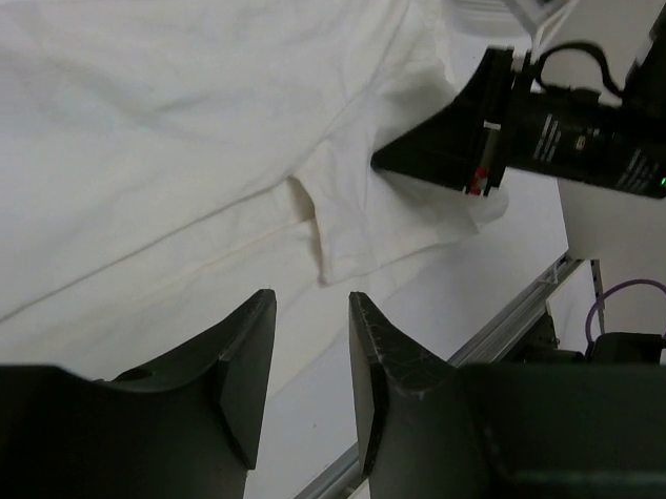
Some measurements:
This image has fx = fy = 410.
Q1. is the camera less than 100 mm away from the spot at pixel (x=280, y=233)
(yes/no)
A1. no

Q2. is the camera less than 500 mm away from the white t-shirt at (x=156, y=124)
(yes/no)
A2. yes

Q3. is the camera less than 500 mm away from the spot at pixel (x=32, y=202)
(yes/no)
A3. yes

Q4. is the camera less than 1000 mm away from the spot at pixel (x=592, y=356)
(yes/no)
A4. yes

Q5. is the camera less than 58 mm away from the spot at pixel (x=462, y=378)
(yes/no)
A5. yes

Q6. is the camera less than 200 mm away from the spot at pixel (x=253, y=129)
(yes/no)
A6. no

